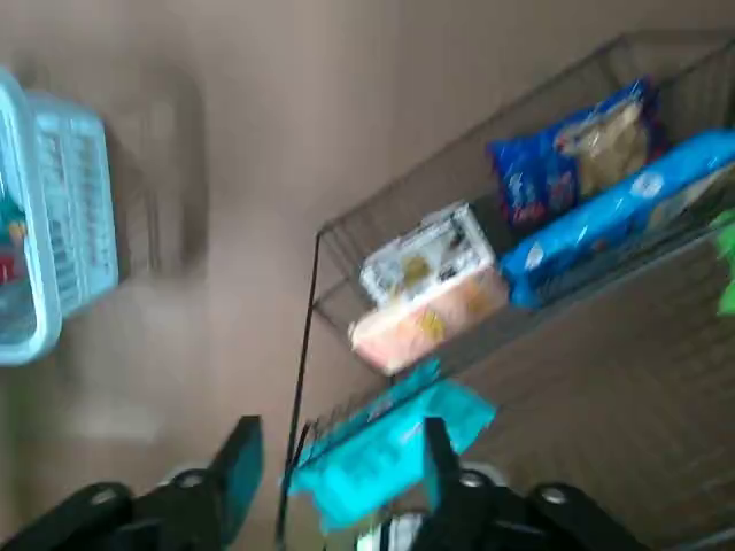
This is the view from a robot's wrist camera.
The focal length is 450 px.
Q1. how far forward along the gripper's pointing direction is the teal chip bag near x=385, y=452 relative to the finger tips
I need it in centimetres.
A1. 8.7cm

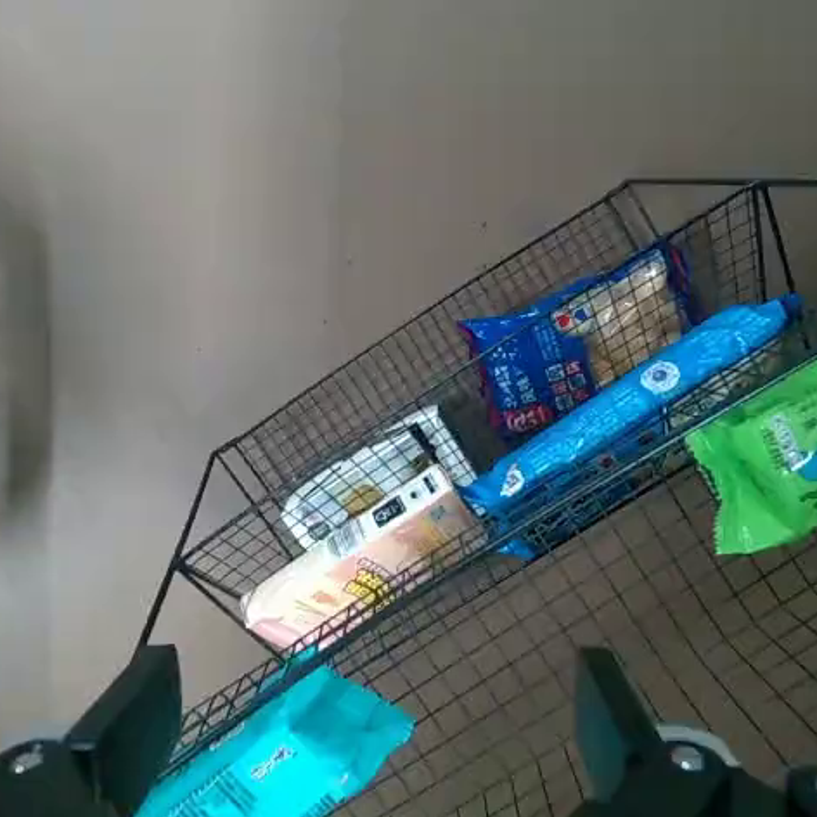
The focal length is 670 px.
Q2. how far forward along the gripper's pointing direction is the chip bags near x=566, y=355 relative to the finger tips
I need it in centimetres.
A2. 39.8cm

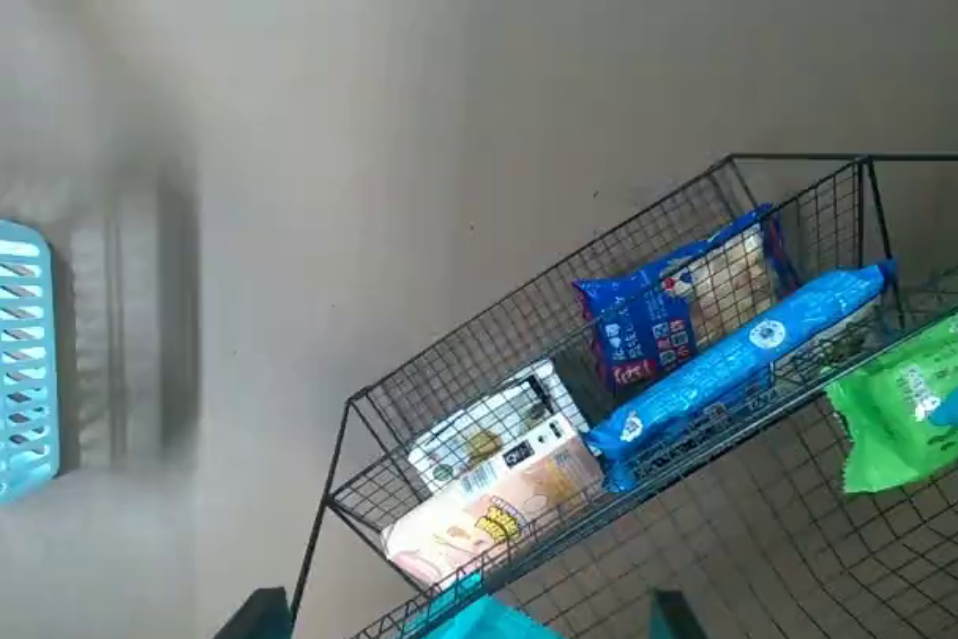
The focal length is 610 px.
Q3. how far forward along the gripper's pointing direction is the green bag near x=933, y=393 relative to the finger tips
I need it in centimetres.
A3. 6.5cm

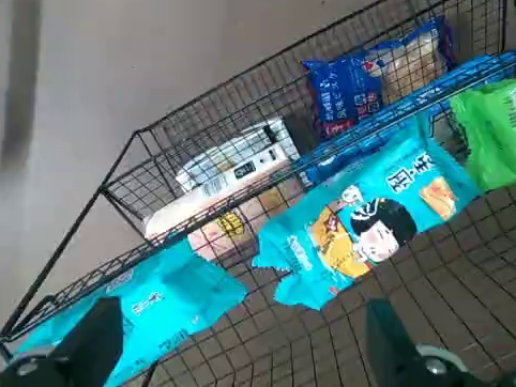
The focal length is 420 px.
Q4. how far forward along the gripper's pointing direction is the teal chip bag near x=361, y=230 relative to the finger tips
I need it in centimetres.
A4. 4.8cm

